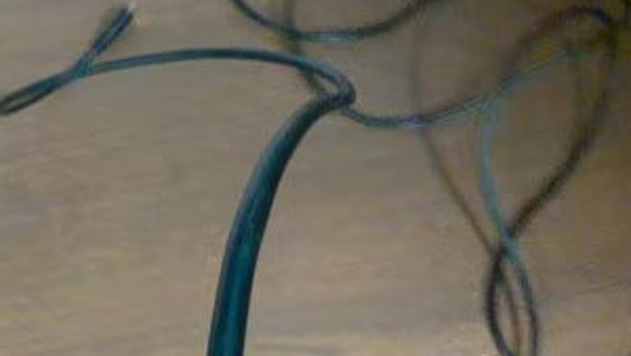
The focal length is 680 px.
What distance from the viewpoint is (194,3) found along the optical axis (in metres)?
0.55

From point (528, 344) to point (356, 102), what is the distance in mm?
213

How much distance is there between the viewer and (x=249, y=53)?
0.53m

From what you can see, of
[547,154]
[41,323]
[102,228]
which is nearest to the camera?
[41,323]

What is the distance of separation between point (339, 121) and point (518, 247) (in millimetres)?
158

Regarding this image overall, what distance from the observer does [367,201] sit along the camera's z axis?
1.662 feet

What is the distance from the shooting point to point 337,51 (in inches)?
21.56

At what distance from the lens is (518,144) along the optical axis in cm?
54.2

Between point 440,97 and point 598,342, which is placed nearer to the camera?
point 598,342

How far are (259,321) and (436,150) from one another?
0.609 ft

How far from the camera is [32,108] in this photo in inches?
19.40

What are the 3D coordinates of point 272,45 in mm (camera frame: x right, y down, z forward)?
(-35, -102, 542)

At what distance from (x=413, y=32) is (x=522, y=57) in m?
0.09

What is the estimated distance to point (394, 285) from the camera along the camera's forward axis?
48.7 centimetres

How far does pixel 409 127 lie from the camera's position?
53.3 centimetres

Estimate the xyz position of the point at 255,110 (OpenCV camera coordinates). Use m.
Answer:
(-0.046, -0.050, 0.519)

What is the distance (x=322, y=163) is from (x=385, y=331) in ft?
0.43

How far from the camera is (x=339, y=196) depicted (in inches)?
19.87

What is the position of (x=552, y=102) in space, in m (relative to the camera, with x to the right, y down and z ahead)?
(0.179, -0.057, 0.560)

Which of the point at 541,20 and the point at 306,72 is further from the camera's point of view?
the point at 541,20

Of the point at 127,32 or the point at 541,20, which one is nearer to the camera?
the point at 127,32

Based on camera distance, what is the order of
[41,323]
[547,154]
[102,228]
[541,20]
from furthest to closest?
[541,20], [547,154], [102,228], [41,323]
